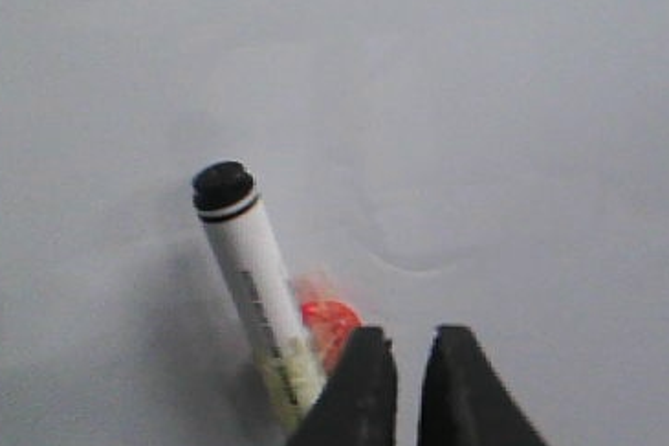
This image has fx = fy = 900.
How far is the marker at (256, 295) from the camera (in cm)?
22.1
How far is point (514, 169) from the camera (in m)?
0.27
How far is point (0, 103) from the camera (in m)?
0.20
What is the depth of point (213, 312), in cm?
24.2
